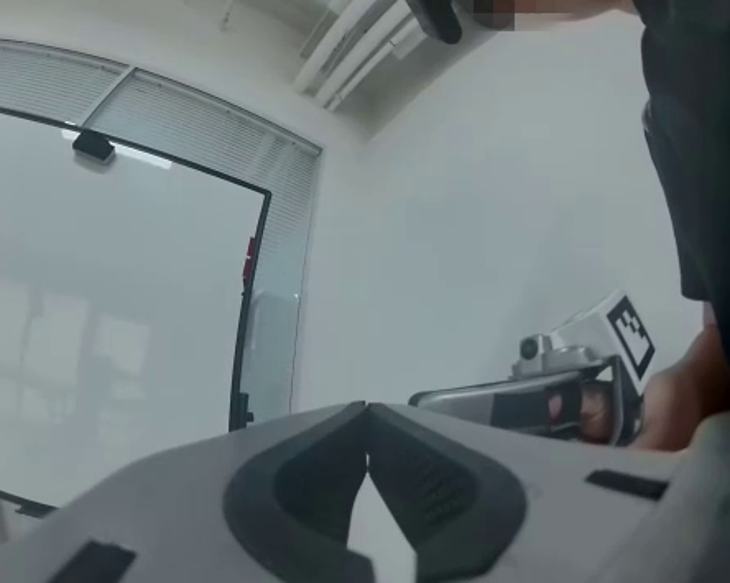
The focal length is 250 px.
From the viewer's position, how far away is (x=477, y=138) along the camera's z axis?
74.5 cm

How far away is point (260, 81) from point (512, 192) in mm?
1356

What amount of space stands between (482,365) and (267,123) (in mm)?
1349

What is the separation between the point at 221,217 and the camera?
574mm

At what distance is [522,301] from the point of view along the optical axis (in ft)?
1.841

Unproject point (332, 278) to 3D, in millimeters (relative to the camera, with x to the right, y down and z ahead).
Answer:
(-136, -56, 1045)

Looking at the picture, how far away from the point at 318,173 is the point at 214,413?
42.56 inches

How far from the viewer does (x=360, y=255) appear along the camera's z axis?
1145 mm

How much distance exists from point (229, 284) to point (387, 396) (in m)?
0.632

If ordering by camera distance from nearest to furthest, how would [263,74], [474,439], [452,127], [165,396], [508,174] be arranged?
[474,439], [165,396], [508,174], [452,127], [263,74]

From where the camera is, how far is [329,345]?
0.973 meters

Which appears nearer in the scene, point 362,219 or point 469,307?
point 469,307

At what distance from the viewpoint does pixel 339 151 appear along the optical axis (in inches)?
48.07

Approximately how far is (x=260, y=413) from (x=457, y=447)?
3.029ft

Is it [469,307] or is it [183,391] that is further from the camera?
[469,307]

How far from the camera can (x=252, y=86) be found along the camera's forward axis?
98.4 centimetres

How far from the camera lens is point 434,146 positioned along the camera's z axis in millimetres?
903

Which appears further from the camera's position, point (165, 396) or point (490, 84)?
point (490, 84)

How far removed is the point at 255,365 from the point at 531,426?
0.885m

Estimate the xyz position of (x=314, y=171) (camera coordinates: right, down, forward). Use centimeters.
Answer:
(-25.1, -60.0, 114.6)

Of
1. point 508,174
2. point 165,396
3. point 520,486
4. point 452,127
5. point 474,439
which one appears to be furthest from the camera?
point 452,127

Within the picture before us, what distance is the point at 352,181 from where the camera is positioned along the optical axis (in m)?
1.228

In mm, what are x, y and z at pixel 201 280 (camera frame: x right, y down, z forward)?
(-384, -24, 522)
